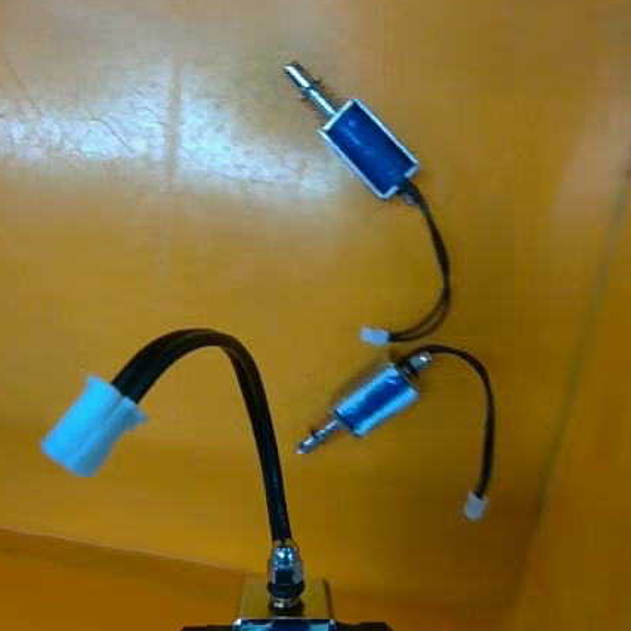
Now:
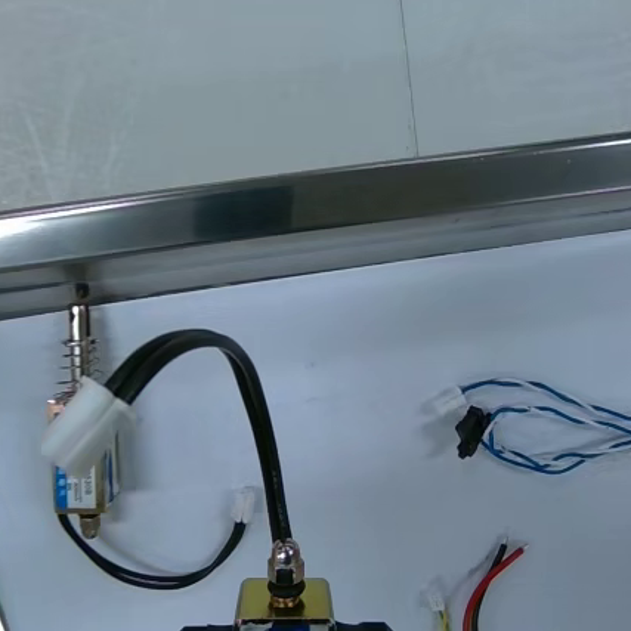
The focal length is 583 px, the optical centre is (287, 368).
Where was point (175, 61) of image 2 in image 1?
out of view
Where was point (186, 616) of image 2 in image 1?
out of view
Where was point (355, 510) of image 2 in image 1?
out of view
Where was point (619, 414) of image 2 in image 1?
out of view
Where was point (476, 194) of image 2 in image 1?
out of view
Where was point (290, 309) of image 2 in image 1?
out of view
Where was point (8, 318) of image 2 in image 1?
out of view
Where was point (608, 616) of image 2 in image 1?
out of view
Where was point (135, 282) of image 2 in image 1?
out of view
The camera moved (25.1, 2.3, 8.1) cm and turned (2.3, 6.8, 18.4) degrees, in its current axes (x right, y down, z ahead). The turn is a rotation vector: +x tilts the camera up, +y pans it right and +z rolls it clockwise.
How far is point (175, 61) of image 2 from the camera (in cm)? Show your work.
Same point in image 1: out of view, so can't triangulate
Estimated depth ≈ 14.1 cm
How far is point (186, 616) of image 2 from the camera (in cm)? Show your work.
Same point in image 1: out of view, so can't triangulate
Estimated depth ≈ 17.5 cm
